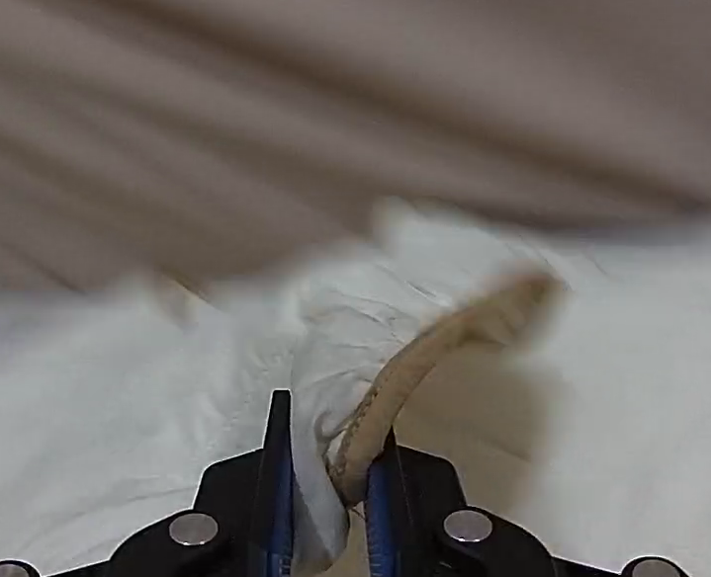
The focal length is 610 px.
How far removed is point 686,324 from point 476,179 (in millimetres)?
140

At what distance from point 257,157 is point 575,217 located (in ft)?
0.60

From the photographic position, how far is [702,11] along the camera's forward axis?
231 millimetres

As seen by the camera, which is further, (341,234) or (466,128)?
(341,234)

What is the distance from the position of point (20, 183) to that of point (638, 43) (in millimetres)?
391

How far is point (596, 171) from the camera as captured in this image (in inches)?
12.11

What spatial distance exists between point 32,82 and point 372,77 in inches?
7.89

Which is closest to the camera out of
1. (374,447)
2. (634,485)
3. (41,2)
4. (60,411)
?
(374,447)

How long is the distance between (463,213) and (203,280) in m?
0.19

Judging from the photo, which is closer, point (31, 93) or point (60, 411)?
point (31, 93)

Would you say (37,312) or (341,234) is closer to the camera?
(341,234)

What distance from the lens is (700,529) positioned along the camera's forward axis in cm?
20.4

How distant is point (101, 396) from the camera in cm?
41.8

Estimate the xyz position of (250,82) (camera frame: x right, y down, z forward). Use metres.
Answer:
(-0.053, -0.104, 0.294)

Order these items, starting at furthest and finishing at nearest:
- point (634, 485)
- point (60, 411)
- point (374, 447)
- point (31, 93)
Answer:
point (60, 411), point (31, 93), point (634, 485), point (374, 447)

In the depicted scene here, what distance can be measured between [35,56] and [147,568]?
32.0 centimetres

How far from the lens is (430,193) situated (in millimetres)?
333

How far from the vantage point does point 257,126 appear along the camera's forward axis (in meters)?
0.31

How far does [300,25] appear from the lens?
266 mm

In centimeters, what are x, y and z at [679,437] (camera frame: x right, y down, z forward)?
(14.5, 6.8, 24.0)

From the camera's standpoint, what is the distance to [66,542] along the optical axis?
1.081 ft

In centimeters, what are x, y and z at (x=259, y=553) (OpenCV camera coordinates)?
(-1.3, 3.7, 7.8)

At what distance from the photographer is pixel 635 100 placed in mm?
273
